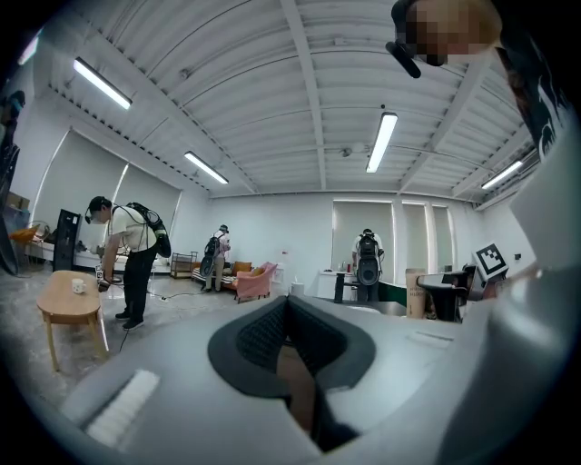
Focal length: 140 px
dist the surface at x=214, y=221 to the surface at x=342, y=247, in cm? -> 389.5
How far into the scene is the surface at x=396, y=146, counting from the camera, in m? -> 1.582
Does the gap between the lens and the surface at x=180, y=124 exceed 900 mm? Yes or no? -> Yes
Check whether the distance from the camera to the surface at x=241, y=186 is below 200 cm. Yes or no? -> No
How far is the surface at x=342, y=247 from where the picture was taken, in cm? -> 312.0
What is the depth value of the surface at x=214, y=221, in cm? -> 416.3
